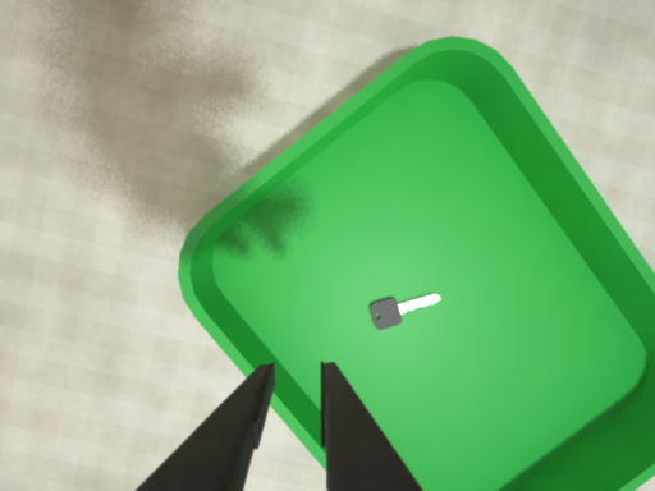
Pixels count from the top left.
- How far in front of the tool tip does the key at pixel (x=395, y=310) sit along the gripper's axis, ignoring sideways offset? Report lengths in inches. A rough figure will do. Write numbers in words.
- four inches
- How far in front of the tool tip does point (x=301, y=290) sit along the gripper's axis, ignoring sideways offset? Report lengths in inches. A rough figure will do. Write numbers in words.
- four inches
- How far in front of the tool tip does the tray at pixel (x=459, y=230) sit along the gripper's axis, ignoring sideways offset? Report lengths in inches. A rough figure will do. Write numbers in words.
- five inches
